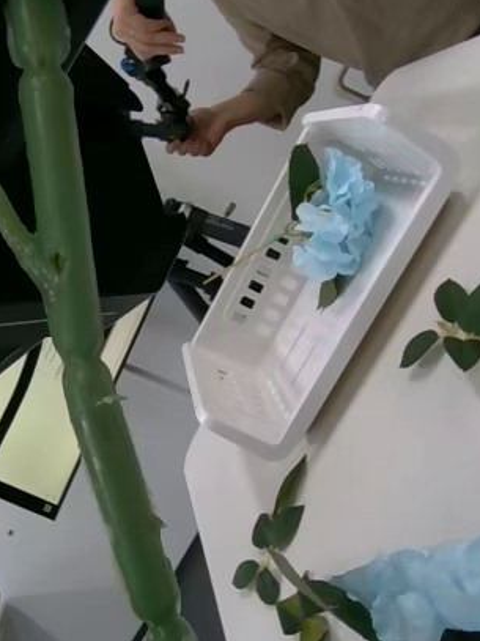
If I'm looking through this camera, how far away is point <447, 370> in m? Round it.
around 0.5 m
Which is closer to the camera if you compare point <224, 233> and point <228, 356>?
point <228, 356>
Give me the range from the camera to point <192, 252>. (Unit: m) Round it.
around 1.3 m
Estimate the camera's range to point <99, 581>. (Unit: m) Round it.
around 3.0 m
